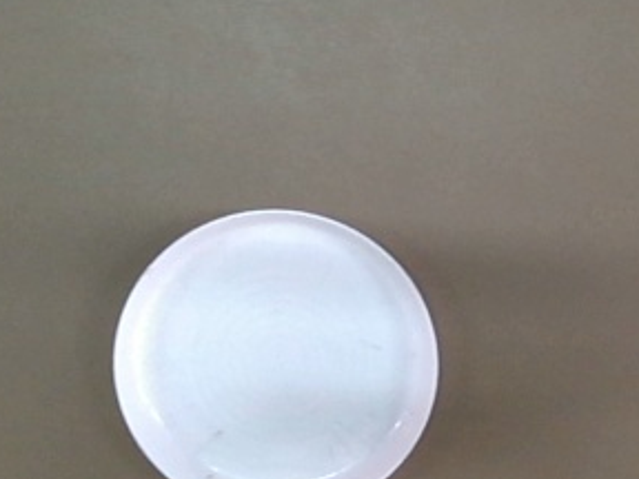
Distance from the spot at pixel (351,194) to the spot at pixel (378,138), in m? 0.035 m
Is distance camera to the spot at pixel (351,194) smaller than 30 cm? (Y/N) N
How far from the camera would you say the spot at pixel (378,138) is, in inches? 19.7 in
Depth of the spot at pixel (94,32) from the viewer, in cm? 49.9 cm
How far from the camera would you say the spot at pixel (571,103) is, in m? 0.495 m
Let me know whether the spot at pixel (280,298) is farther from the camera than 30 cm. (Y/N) Y
